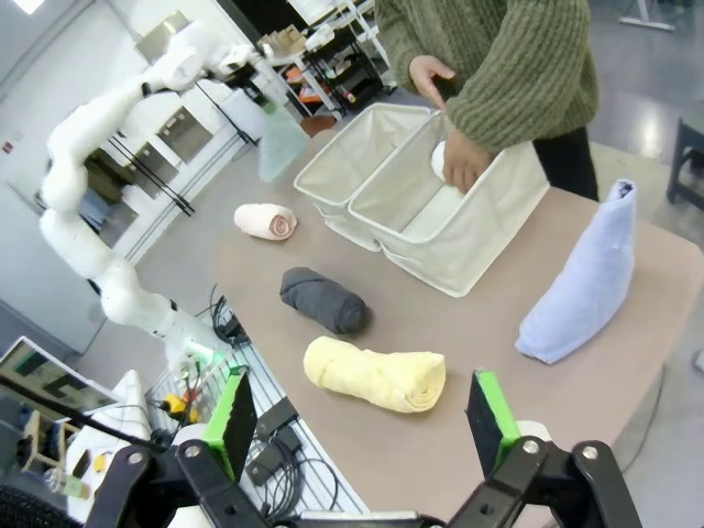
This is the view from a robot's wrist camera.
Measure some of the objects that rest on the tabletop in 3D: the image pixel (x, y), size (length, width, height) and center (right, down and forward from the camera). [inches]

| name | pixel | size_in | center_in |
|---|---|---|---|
| light blue rolled towel | [594, 282] | [7.8, 2.4, 7.3] | [10.8, 1.1, 16.6] |
| yellow rolled towel | [410, 382] | [8.4, 3.2, 3.3] | [1.4, 6.7, 22.5] |

